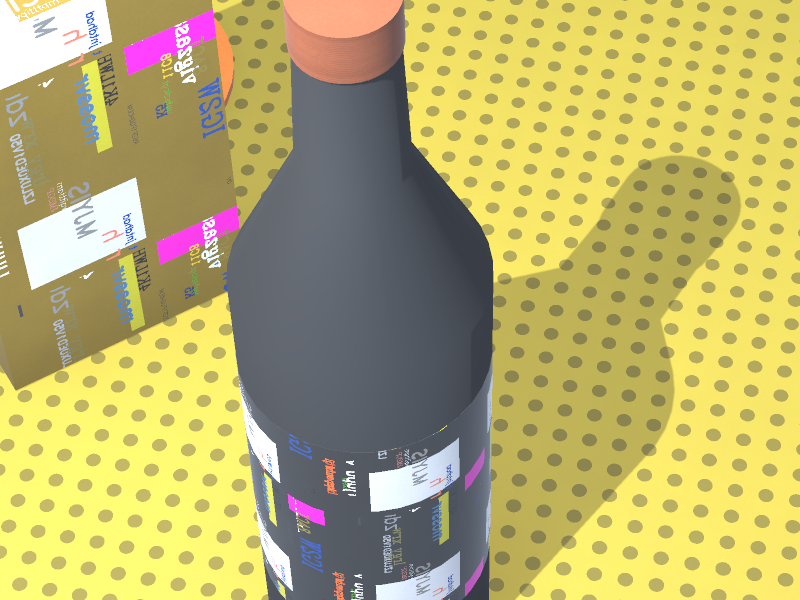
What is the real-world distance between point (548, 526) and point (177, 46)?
8.36 inches

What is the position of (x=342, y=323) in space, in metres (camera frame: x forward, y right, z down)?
(0.669, -0.016, 0.006)

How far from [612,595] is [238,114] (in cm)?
25.8

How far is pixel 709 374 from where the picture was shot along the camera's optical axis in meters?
0.901

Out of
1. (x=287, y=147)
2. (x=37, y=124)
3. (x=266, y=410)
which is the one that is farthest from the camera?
(x=287, y=147)

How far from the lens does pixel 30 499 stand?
876 millimetres

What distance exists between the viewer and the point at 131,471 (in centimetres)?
88.2

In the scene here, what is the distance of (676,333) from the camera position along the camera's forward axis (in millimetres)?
912

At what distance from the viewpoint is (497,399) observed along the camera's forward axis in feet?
2.943

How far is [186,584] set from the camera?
2.804ft

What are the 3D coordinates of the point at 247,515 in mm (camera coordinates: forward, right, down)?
(870, -54, 76)

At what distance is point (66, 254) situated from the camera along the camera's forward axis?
2.823 feet

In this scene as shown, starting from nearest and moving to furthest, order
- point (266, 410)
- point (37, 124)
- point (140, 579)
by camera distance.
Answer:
point (266, 410)
point (37, 124)
point (140, 579)

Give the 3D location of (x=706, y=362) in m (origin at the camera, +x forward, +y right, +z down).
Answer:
(0.904, 0.112, 0.023)

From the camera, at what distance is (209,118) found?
847mm

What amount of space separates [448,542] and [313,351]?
115mm

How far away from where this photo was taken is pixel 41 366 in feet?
2.954

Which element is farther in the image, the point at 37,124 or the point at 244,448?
the point at 244,448

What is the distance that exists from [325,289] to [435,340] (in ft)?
0.118

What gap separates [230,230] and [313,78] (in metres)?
0.289

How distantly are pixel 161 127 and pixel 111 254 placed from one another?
0.196ft

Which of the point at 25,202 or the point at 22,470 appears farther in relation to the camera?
the point at 22,470

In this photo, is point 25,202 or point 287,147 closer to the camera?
point 25,202
